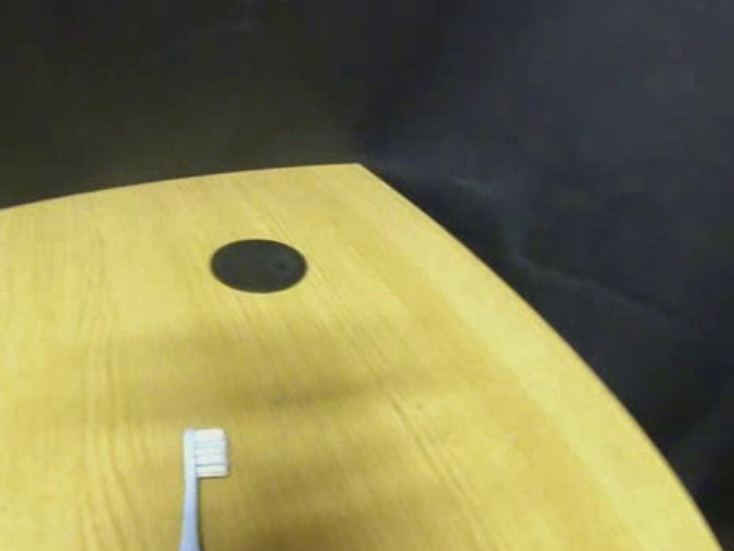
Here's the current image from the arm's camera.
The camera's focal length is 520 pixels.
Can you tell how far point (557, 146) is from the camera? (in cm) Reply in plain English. It's about 35.2 cm away.
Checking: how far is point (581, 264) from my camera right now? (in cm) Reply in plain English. That's 38.2 cm.
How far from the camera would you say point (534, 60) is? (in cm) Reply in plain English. Looks like 31.4 cm.
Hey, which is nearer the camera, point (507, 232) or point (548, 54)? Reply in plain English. I'd say point (548, 54).
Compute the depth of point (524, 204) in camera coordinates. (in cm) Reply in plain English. 38.7 cm.
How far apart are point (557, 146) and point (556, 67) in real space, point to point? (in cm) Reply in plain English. My estimate is 6.8 cm.
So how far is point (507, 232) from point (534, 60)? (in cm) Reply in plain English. 15.9 cm or so.
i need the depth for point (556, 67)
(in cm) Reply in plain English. Somewhere near 31.8 cm.
